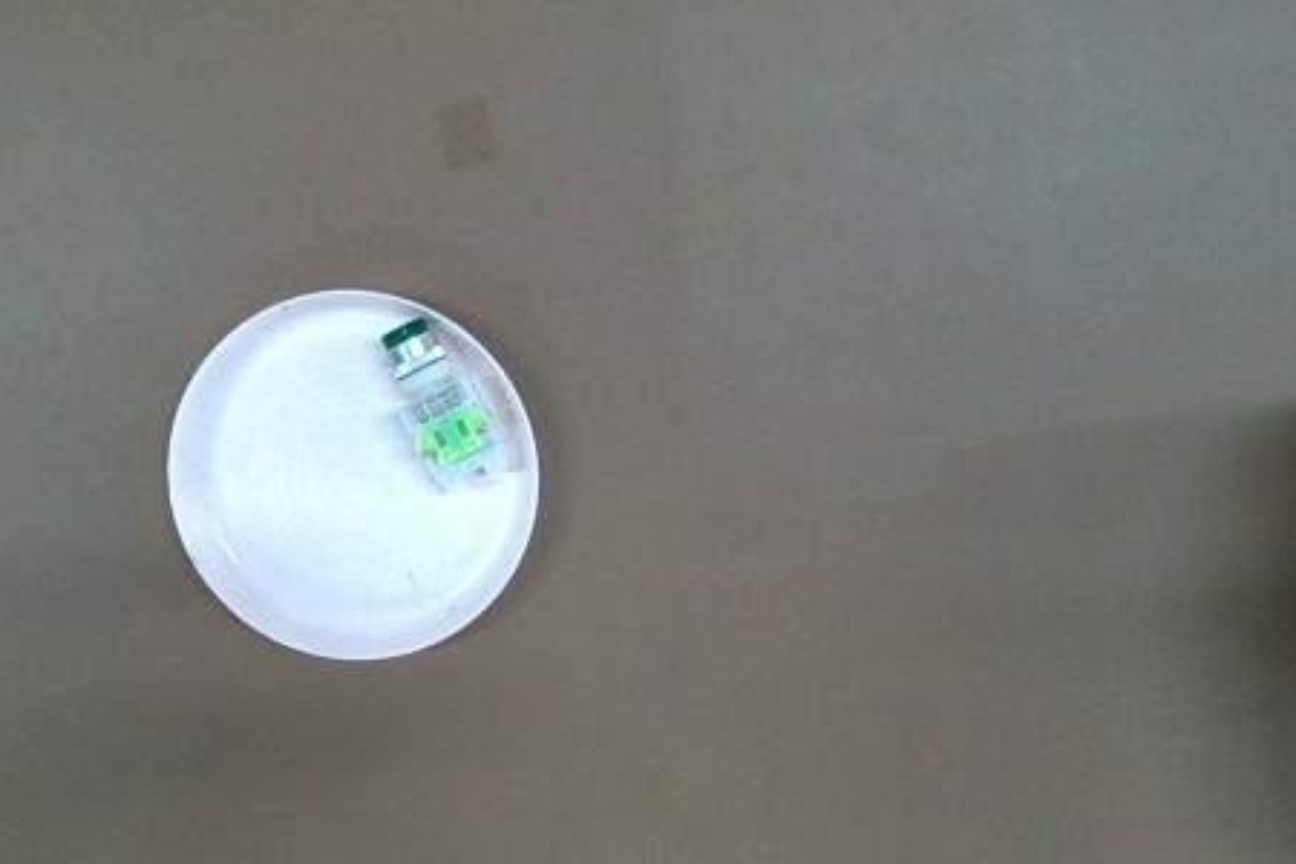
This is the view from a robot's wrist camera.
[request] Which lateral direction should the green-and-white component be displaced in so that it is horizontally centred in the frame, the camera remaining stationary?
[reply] Right
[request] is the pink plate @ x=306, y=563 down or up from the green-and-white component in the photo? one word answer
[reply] Down
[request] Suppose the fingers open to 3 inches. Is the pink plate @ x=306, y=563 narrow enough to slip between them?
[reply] No
